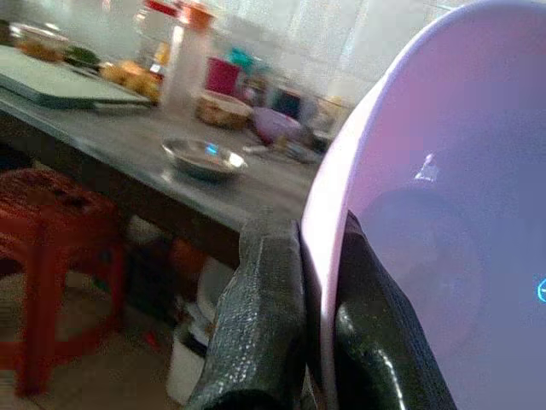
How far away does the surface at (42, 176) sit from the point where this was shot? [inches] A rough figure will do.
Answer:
approx. 34 in
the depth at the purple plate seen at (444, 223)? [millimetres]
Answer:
approx. 136 mm
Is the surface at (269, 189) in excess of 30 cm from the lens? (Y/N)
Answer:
Y
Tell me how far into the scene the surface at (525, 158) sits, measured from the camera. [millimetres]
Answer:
approx. 132 mm
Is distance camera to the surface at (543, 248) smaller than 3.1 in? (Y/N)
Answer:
N
